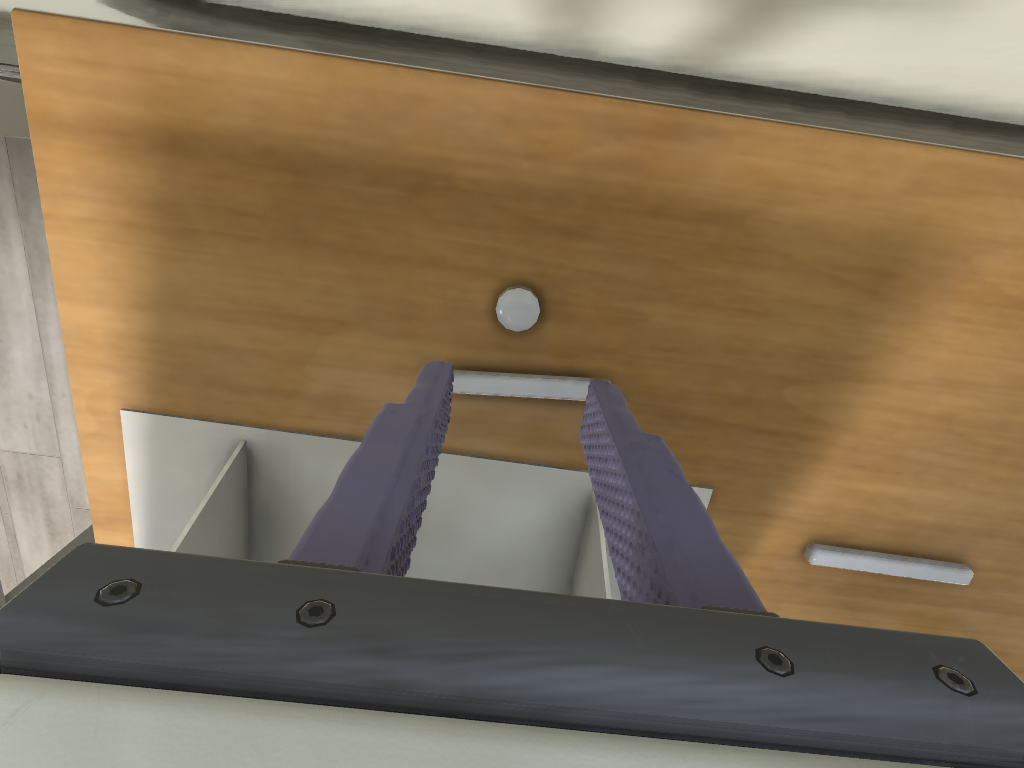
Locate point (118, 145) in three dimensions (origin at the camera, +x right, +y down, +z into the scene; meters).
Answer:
(-0.231, -0.140, 0.321)

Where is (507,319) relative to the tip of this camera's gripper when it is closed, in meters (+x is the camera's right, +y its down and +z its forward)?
(-0.005, -0.047, 0.135)

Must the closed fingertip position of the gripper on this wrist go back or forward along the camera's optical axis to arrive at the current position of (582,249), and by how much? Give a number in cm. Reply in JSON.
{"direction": "forward", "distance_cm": 13.3}

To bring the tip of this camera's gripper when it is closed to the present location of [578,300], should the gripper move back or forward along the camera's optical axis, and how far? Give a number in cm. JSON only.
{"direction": "forward", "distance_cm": 14.4}

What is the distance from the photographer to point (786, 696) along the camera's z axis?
0.065 meters

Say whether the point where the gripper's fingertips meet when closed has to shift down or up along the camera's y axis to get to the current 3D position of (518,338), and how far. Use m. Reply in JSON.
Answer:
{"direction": "up", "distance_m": 0.036}

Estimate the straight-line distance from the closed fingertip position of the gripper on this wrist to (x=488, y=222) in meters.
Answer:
0.166

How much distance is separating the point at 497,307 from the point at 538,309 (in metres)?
0.026

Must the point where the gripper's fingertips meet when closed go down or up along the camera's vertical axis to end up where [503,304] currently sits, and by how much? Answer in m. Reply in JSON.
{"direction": "up", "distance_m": 0.056}

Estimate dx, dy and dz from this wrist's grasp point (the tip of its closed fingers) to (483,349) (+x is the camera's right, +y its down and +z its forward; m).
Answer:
(-0.021, -0.029, 0.156)

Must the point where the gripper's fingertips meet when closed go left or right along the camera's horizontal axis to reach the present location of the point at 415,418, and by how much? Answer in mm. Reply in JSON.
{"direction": "left", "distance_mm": 29}

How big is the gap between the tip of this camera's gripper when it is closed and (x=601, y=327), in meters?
0.166

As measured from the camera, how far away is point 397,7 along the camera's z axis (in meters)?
0.274

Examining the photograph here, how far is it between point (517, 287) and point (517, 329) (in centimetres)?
2.6

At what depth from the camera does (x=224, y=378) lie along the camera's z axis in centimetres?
37.1

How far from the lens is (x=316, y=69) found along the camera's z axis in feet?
1.007

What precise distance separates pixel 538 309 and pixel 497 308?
1.01 inches

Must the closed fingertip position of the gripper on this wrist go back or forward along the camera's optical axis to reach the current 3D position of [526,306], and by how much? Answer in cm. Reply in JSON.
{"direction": "forward", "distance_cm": 13.2}

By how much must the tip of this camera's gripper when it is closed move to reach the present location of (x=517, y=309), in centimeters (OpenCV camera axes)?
(0.1, -5.3, 13.2)

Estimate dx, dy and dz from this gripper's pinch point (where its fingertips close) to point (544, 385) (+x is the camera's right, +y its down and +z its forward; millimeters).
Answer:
(19, -5, 151)
